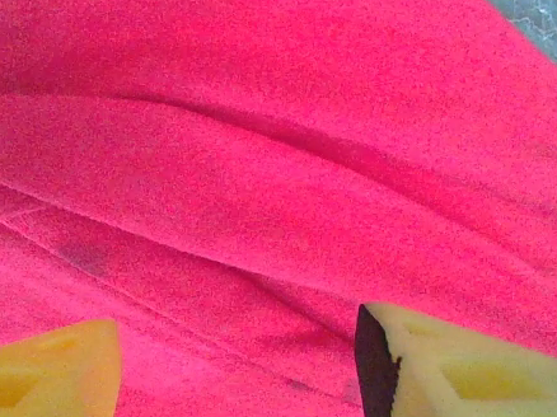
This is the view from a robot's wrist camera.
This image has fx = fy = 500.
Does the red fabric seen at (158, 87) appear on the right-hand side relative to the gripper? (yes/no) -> no
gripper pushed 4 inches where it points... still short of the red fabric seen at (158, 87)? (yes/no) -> no
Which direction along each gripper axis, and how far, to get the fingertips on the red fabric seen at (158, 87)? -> left: 1.0 inches / up: 0.8 inches / forward: 3.0 inches
